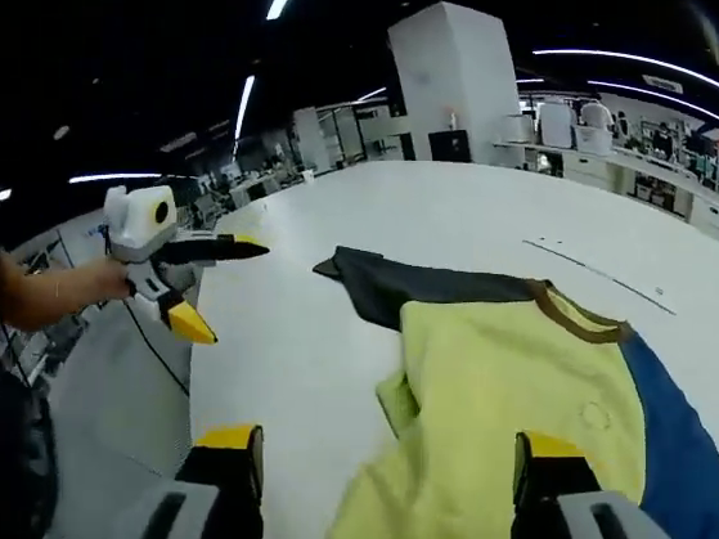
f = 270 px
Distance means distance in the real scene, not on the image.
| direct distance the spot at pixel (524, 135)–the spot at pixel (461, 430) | 104.3 inches |
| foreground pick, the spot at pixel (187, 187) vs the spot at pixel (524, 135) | the spot at pixel (524, 135) |
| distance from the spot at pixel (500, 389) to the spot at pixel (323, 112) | 253.1 inches |
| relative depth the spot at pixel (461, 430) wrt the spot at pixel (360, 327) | -5.8 inches |
